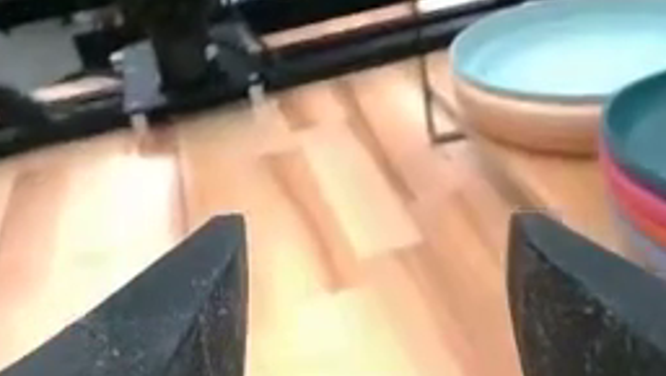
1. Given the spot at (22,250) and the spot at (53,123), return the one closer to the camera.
spot at (22,250)
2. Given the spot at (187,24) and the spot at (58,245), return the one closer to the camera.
spot at (58,245)
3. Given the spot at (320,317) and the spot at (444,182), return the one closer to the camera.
spot at (320,317)
